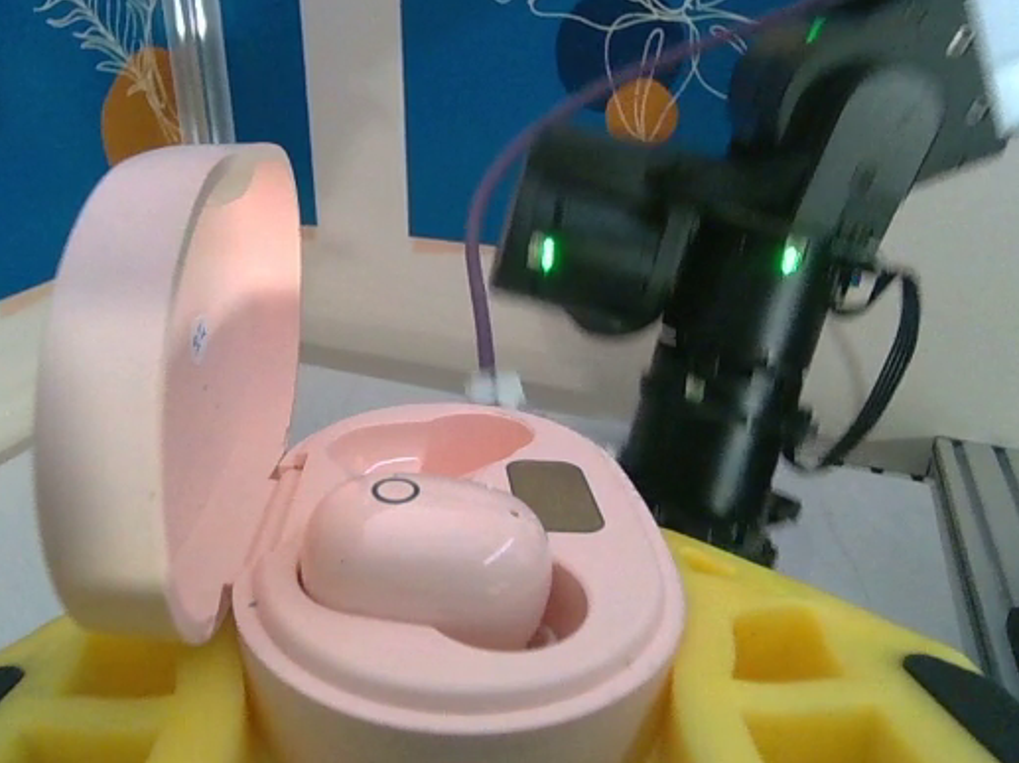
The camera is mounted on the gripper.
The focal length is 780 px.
Query: Were the wrist camera rolled upside down about its lens axis, would the lid show up to the left or right of the seated earbud at (444, 553)?
[1] right
[2] left
Result: 1
Query: Interpolating halfway from the lid toward the seated earbud at (444, 553), is the new point to the right or left of where you started?
[1] right
[2] left
Result: 1
